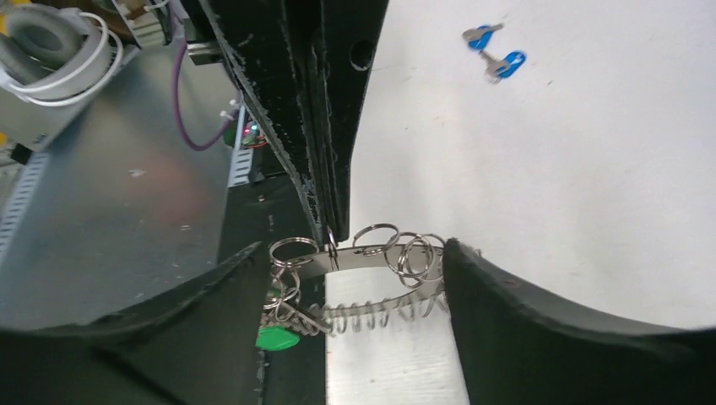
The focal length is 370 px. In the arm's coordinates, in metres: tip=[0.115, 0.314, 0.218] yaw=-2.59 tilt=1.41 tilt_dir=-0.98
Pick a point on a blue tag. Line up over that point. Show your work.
Blue tag: pixel (515, 58)
Going straight down, the gripper lands at: (366, 266)
Error right in the picture ~ 0.151 m
Error up in the picture ~ 0.320 m
Picture right, in the arm's axes = (cos(yaw), sin(yaw)) = (cos(-2.59), sin(-2.59)) = (-0.852, -0.524)
Picture up, in the arm's axes = (-sin(yaw), cos(yaw)) = (0.524, -0.852)
Move = error right * picture right + error up * picture up = 0.151 * (-0.852, -0.524) + 0.320 * (0.524, -0.852) = (0.039, -0.352) m
Goal = tip + move = (0.115, 0.314) + (0.039, -0.352) = (0.154, -0.038) m
Distance to move = sqrt(0.039**2 + (-0.352)**2) = 0.354 m
Lined up already (within 0.02 m)? 0.354 >= 0.02, so no
